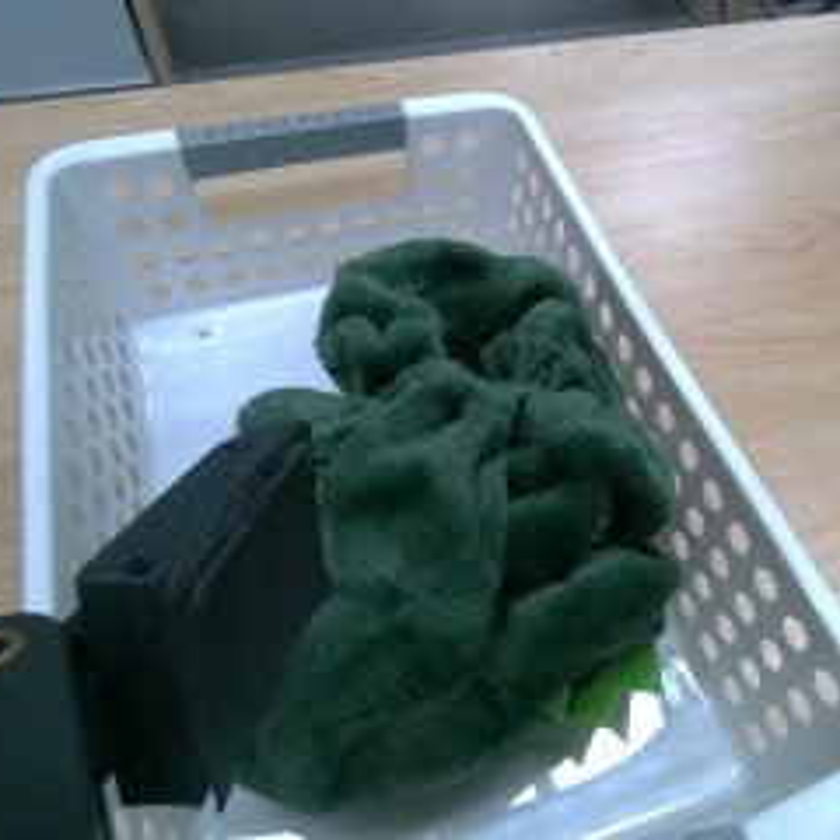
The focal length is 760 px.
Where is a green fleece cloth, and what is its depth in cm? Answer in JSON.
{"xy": [491, 477], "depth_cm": 17.6}
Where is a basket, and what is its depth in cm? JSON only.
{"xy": [173, 295], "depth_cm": 29.6}
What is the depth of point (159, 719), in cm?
6.5
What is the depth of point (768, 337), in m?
0.331
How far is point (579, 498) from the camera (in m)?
0.179
